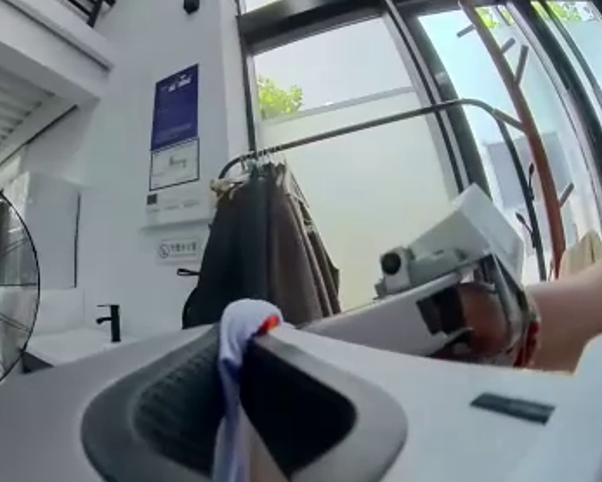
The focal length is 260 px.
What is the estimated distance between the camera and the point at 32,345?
0.739 m

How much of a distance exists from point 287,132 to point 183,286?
96.4 centimetres

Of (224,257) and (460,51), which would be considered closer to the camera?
(224,257)

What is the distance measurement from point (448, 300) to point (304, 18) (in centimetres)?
178.3

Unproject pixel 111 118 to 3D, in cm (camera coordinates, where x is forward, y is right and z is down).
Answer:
(123.7, -116.4, -75.6)

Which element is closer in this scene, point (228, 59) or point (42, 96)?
point (228, 59)

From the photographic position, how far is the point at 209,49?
109.1 cm

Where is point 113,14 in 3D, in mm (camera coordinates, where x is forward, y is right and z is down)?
(1407, -1590, -2041)

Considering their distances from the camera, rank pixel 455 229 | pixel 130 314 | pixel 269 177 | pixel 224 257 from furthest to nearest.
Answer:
pixel 130 314 → pixel 269 177 → pixel 224 257 → pixel 455 229

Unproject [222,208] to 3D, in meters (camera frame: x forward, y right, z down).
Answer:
(0.716, -0.220, -0.089)

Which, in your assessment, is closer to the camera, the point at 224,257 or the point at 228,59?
the point at 224,257

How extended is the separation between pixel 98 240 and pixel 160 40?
133.5cm

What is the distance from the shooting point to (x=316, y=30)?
4.405 ft

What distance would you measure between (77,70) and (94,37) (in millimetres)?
299

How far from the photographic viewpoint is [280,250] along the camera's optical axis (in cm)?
65.7

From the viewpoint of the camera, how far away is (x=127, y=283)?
1119mm

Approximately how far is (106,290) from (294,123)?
54.46 inches

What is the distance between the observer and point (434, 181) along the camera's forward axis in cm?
118.7

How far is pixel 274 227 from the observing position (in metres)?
0.670

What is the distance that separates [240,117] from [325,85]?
1.748 ft

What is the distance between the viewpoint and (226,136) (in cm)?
103.2

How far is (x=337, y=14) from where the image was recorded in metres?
1.278

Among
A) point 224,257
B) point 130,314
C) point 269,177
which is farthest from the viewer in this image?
point 130,314
